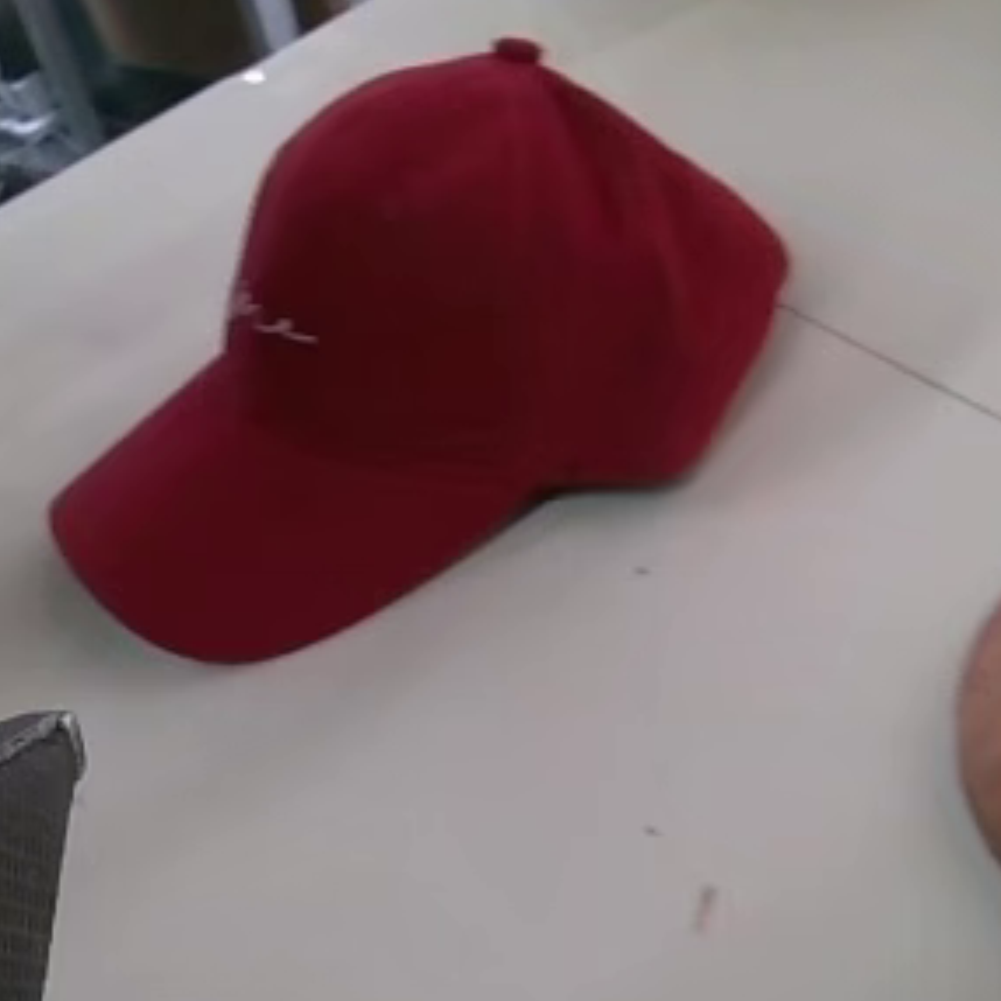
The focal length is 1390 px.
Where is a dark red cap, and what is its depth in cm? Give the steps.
Location: (502, 302)
Opposite edges: (262, 661), (614, 110)
Size in the image = √((614 - 262)² + (661 - 110)²) = 654 px
True size ≈ 19.6 cm
Distance from the camera = focal length × true size / size in the image = 1390 × 19.6 / 654 = 41.7 cm
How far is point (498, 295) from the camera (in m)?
0.406
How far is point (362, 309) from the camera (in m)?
0.417
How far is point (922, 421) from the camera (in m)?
0.397
